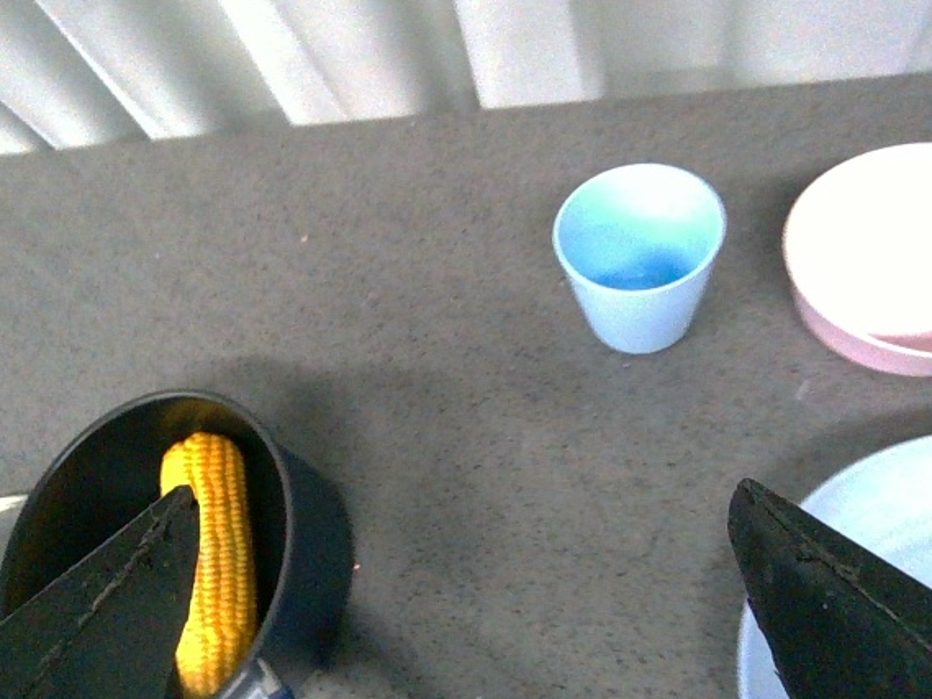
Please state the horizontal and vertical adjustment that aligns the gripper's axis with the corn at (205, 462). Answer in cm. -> The alignment correction needed for the corn at (205, 462) in the tool frame is 12 cm left and 16 cm down.
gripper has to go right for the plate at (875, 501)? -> Yep
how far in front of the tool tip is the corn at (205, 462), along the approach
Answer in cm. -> Measured along the approach axis, the fingertips are short of the corn at (205, 462) by 21 cm.
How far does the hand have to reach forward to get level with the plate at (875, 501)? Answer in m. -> The plate at (875, 501) lies ahead of the gripper tips, along the gripper axis, by 0.13 m.
